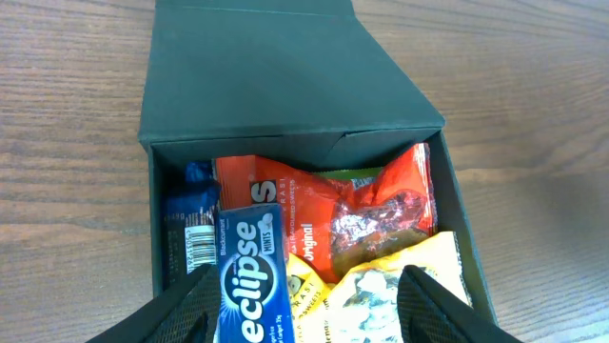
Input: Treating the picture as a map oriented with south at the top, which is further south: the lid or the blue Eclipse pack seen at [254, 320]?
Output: The lid.
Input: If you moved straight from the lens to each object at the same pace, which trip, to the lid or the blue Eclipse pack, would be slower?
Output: The lid.
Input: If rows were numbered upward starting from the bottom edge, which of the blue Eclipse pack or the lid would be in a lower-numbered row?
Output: The blue Eclipse pack.
